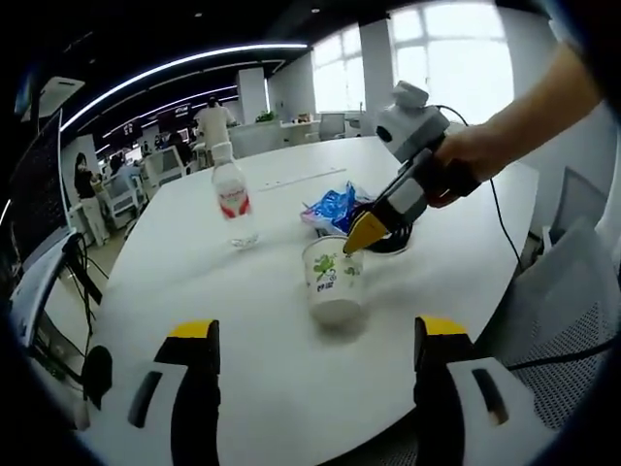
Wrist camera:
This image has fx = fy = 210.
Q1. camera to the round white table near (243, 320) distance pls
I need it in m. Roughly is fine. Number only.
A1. 0.22

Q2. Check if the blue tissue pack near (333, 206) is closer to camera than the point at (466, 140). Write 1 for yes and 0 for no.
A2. 0

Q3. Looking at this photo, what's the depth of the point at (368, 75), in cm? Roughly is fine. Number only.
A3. 248

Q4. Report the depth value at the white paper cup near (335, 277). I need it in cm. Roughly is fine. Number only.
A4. 20

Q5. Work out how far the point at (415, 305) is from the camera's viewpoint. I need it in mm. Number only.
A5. 215

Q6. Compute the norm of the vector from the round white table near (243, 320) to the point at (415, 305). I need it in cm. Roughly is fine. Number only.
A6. 21

